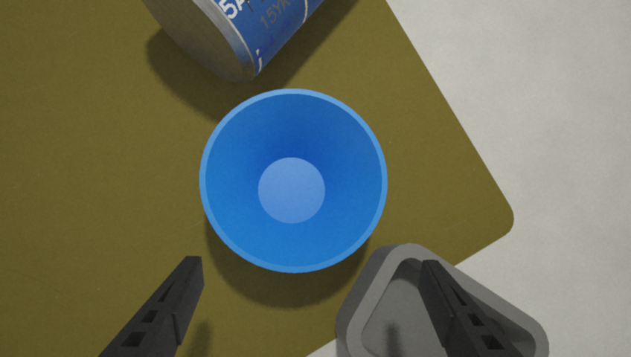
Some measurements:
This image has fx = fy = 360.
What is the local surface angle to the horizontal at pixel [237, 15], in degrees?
46 degrees

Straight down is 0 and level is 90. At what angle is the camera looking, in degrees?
13 degrees

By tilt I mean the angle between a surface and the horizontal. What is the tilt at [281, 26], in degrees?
76 degrees

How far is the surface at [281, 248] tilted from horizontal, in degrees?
60 degrees

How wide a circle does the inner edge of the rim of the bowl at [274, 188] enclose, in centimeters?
8 centimetres

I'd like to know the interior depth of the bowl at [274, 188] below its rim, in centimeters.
4 centimetres

